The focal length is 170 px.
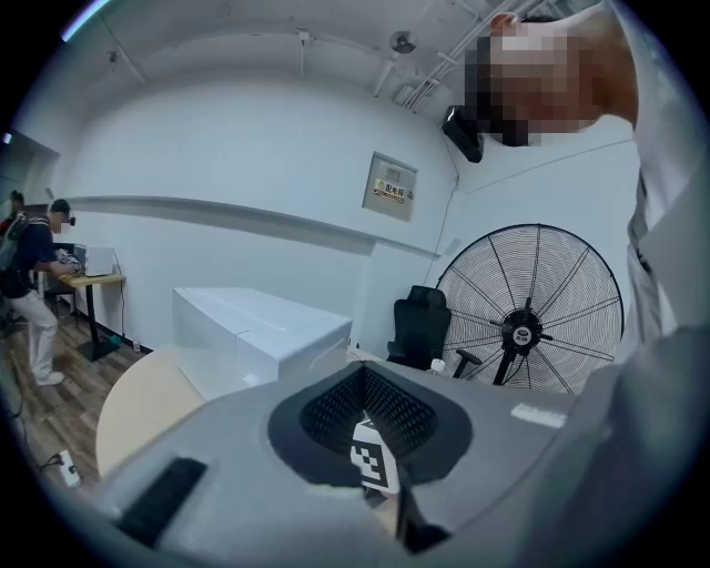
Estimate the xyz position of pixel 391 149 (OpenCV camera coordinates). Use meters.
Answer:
(0.285, -1.200, 1.274)

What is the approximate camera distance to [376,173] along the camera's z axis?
1287 millimetres

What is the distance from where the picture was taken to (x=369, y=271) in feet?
4.455

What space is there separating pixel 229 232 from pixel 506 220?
213.6 cm

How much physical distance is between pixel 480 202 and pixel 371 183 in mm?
971

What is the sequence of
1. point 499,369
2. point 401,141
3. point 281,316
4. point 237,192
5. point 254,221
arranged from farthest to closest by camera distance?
point 401,141, point 254,221, point 237,192, point 499,369, point 281,316

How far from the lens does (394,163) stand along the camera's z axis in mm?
1329

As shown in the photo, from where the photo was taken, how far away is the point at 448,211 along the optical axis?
1454 mm

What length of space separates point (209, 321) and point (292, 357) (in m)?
0.188

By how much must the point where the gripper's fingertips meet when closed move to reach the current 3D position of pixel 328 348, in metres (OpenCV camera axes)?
(-0.074, 0.092, 0.231)

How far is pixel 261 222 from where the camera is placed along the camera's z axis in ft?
3.836

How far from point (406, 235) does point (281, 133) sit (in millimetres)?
1352

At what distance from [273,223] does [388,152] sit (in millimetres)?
1174

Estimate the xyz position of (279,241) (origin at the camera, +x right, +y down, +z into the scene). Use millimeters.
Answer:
(-634, -315, 1223)

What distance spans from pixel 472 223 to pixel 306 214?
1380 millimetres

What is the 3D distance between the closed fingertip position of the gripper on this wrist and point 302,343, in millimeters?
182

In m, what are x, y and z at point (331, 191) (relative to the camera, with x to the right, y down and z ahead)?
(-0.215, -0.682, 1.169)

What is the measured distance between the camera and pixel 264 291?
1.224m

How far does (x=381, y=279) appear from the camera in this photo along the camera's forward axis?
137.0 cm

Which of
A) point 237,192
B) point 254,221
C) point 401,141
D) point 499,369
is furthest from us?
point 401,141

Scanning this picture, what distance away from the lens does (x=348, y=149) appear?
117.7 cm

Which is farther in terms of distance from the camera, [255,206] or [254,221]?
[254,221]

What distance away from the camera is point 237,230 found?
1123 millimetres

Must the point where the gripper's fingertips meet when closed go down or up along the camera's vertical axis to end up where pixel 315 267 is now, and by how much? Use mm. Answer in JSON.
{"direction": "up", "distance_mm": 161}

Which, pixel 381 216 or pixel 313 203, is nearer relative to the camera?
pixel 313 203

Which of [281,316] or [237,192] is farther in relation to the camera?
[237,192]

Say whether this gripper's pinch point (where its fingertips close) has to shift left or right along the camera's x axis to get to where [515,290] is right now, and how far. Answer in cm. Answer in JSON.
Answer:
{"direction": "right", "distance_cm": 91.9}
